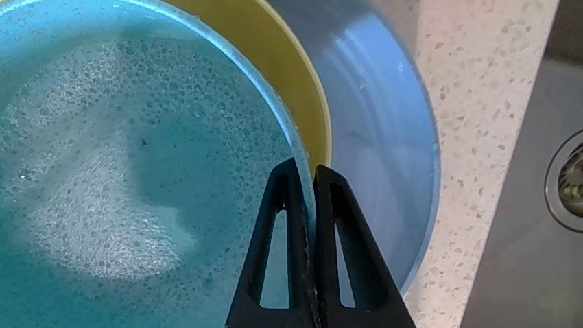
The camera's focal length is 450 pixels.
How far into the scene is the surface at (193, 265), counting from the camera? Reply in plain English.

By my estimate, the surface at (193, 265) is 0.184 meters from the camera.

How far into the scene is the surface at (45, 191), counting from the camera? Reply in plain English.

By my estimate, the surface at (45, 191) is 0.180 meters from the camera.

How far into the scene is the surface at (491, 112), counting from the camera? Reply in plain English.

By my estimate, the surface at (491, 112) is 0.237 meters from the camera.

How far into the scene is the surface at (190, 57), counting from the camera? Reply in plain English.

By my estimate, the surface at (190, 57) is 0.164 meters from the camera.

